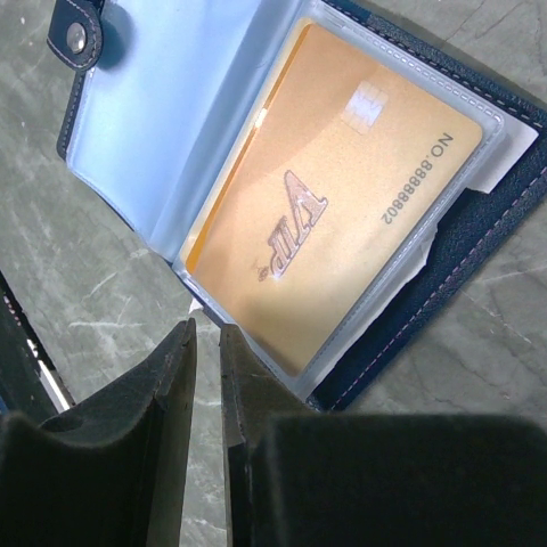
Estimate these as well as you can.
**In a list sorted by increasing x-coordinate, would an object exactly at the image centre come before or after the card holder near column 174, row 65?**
After.

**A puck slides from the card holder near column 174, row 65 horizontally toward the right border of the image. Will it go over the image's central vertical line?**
Yes.

